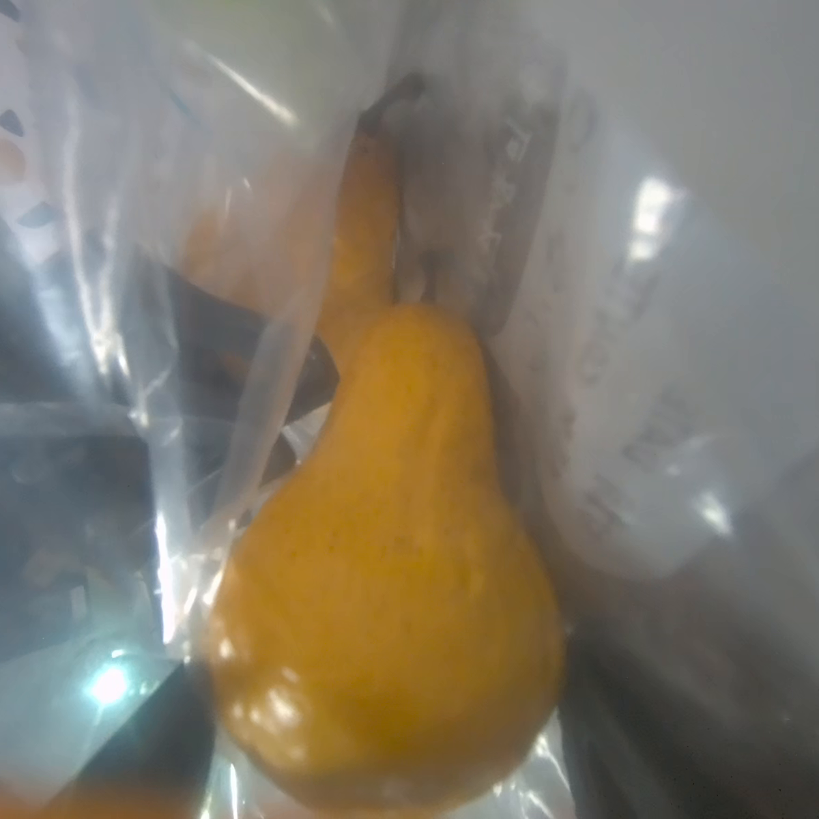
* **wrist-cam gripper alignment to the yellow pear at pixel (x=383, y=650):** Left by 1 millimetre, up by 29 millimetres
